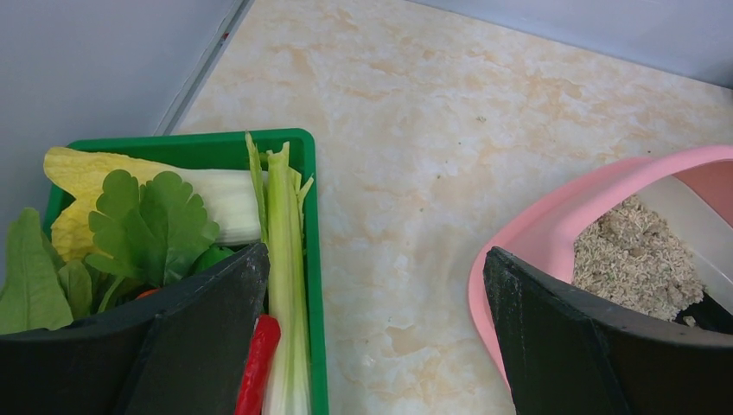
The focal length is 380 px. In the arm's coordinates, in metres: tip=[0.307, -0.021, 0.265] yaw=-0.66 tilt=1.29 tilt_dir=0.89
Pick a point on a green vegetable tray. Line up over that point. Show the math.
Green vegetable tray: at (214, 150)
Going straight down, the gripper lands at: (353, 327)
Error right in the picture ≈ -0.148 m
Error up in the picture ≈ 0.165 m
Picture right, in the arm's axes = (cos(yaw), sin(yaw)) = (cos(-0.66), sin(-0.66)) = (0.790, -0.613)
Picture up, in the arm's axes = (-sin(yaw), cos(yaw)) = (0.613, 0.790)
Move = error right × picture right + error up × picture up = -0.148 × (0.790, -0.613) + 0.165 × (0.613, 0.790) = (-0.016, 0.221) m
New position = tip + move = (0.307, -0.021) + (-0.016, 0.221) = (0.291, 0.200) m
Length of the move = √((-0.016)² + 0.221²) = 0.222 m
Lined up already (within 0.02 m)? 0.222 ≥ 0.02, so no
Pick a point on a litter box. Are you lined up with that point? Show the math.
Litter box: at (680, 183)
Going straight down, the gripper lands at: (353, 327)
Error right in the picture ≈ 0.320 m
Error up in the picture ≈ 0.129 m
Picture right, in the arm's axes = (cos(yaw), sin(yaw)) = (cos(-0.66), sin(-0.66)) = (0.790, -0.613)
Picture up, in the arm's axes = (-sin(yaw), cos(yaw)) = (0.613, 0.790)
Move = error right × picture right + error up × picture up = 0.320 × (0.790, -0.613) + 0.129 × (0.613, 0.790) = (0.332, -0.094) m
New position = tip + move = (0.307, -0.021) + (0.332, -0.094) = (0.639, -0.115) m
Length of the move = √(0.332² + (-0.094)²) = 0.345 m
Lined up (within 0.02 m)? 0.345 ≥ 0.02, so no
